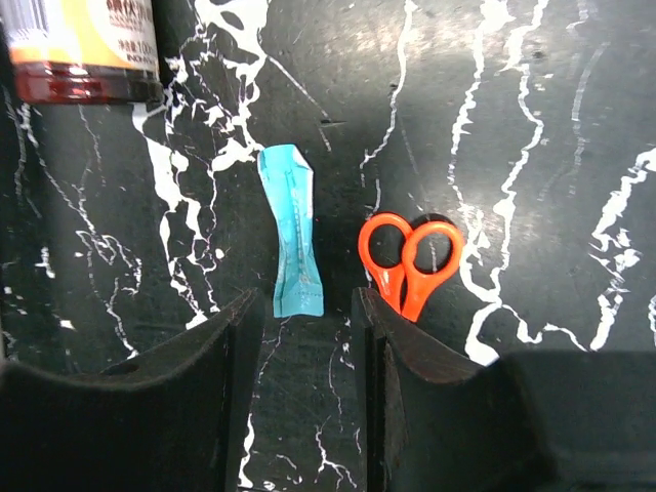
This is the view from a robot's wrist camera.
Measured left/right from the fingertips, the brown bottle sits 6.6 cm left.
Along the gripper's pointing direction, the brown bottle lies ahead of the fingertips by 4.0 cm.
